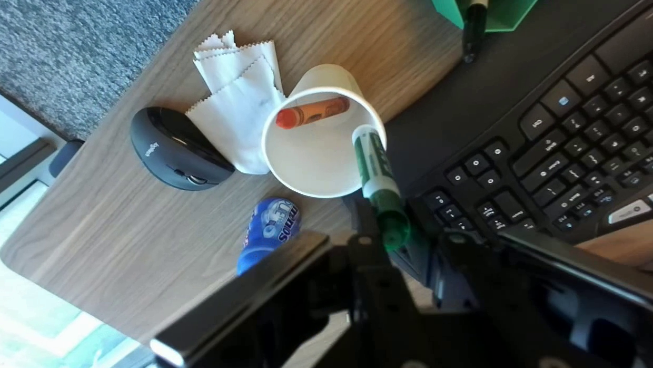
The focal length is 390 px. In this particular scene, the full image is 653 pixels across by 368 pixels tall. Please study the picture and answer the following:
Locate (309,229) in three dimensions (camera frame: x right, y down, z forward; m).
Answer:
(-0.020, 0.053, 0.452)

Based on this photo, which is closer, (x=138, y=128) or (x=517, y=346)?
(x=517, y=346)

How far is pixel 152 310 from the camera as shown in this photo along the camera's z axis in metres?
0.541

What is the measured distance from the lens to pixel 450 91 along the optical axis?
339mm

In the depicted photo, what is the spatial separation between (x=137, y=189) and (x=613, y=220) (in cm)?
48.2

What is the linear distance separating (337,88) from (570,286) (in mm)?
179

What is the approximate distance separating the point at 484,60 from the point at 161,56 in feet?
0.932

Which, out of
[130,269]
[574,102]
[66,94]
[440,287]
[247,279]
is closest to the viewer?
[247,279]

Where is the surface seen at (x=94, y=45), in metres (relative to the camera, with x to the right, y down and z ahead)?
(-0.650, -0.389, 1.079)

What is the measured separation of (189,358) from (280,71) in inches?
12.07

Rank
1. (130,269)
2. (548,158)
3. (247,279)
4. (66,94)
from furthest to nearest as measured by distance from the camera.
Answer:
(66,94), (130,269), (548,158), (247,279)

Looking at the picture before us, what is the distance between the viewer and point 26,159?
44.24 inches

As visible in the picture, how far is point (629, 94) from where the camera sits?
12.01 inches

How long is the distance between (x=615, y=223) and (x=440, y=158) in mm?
173

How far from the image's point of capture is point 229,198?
16.91 inches

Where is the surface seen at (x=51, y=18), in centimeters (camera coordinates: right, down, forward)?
(-74.6, -45.0, 104.3)

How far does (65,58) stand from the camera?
109.8 centimetres

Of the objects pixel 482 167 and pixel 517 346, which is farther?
pixel 482 167

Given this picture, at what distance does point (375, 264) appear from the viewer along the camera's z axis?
0.360ft

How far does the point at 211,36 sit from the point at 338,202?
0.211 m

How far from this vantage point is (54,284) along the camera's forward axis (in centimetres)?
52.7

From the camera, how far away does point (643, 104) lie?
307mm

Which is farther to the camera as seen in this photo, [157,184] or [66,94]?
[66,94]
